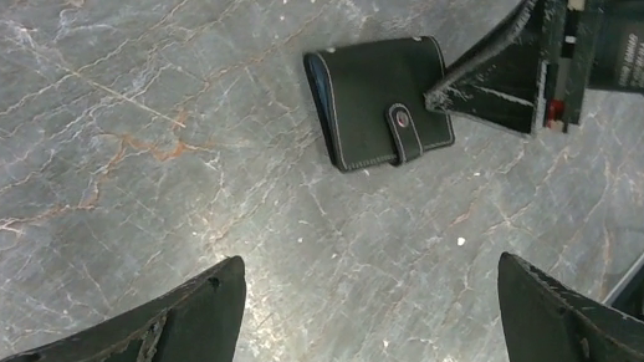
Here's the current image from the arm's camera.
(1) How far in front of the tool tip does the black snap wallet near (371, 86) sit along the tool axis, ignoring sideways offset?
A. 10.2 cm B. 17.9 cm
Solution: B
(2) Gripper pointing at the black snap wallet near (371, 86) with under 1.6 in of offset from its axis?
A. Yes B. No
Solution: B
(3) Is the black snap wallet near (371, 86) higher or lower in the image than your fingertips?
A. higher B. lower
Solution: A
